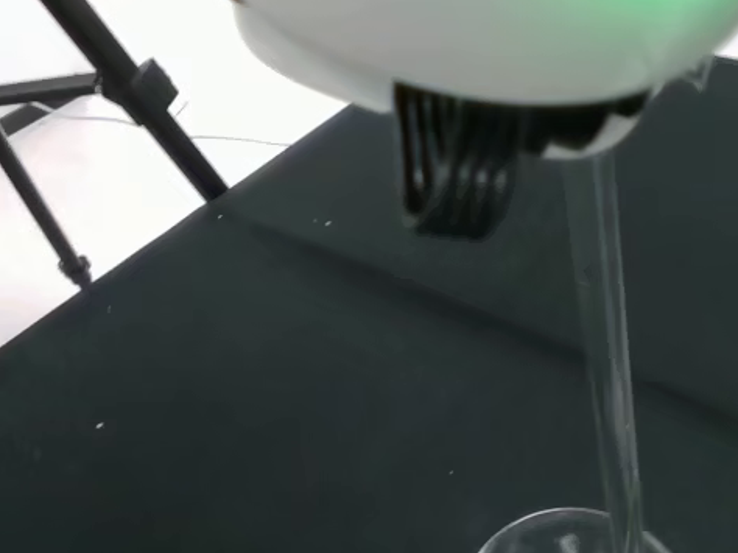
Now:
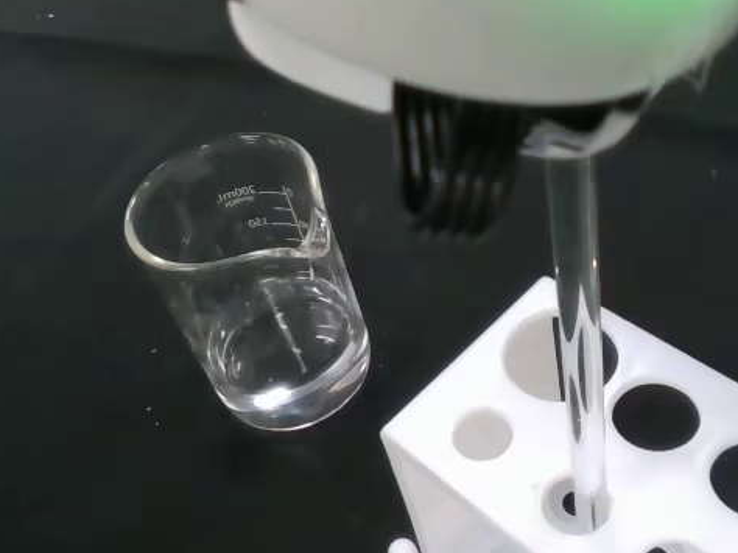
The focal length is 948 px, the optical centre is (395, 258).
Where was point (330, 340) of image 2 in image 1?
out of view
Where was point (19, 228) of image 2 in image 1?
[283, 471]
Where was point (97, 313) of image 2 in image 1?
out of view
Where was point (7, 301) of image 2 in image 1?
out of view
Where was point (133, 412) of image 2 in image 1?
out of view
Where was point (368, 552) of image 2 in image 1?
out of view
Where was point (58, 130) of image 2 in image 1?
[328, 360]
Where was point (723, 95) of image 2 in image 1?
out of view
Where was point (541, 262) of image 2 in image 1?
out of view
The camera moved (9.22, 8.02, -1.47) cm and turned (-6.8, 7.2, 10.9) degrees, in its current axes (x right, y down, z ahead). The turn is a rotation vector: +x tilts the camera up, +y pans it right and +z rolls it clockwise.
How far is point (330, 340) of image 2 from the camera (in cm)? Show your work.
Same point in image 1: out of view, so can't triangulate
Depth ≈ 36.5 cm
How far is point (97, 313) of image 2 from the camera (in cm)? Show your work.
Same point in image 1: out of view, so can't triangulate
Depth ≈ 43.5 cm
